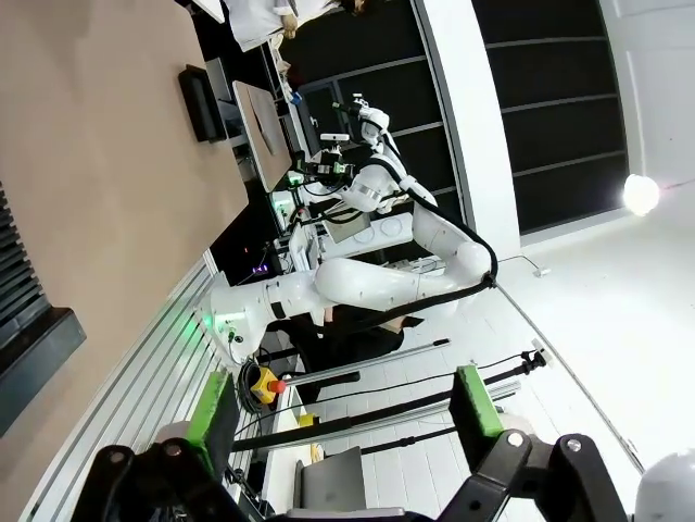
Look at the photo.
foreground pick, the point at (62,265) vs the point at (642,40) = point at (62,265)
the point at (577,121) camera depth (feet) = 14.8
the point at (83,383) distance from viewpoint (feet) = 1.0
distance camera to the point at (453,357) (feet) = 11.8
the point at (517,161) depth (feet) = 15.5
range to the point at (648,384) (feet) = 7.7
